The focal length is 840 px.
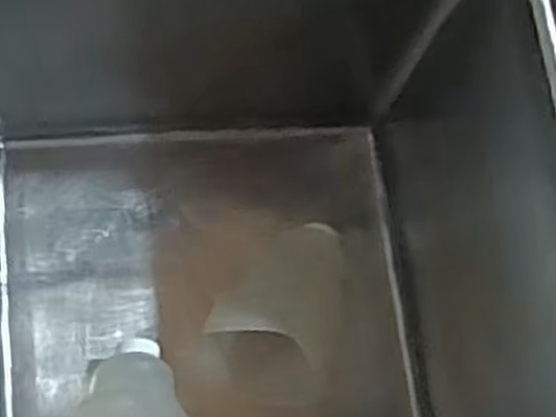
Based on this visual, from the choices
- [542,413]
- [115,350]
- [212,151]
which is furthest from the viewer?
[212,151]

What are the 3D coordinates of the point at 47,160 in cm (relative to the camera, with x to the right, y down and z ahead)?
(-34.0, -7.0, 123.5)

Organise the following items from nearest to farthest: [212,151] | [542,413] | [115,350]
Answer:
[542,413]
[115,350]
[212,151]

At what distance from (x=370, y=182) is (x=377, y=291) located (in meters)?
0.168

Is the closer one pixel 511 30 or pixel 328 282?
pixel 511 30

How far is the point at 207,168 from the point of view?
1.241m

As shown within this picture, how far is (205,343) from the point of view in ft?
3.743

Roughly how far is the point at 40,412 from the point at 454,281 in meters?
0.612

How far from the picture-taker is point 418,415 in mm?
1187

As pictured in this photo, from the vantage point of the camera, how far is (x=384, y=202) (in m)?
1.285

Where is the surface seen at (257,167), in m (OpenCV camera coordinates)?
(-0.030, -0.060, 1.250)

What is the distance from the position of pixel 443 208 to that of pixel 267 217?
25.8 centimetres

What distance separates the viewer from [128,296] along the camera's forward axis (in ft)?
3.901

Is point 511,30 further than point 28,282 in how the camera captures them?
No

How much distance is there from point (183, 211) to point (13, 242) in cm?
24.9

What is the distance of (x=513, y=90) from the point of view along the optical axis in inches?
35.57

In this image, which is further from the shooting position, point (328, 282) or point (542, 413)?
point (328, 282)

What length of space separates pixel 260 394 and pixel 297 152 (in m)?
0.360

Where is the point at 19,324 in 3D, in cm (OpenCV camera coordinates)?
(-36.1, 16.2, 115.3)

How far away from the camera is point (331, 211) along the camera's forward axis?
1.258m

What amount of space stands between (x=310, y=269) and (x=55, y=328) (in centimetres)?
36.7

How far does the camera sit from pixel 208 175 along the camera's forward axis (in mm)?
1241

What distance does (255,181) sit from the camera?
49.25 inches
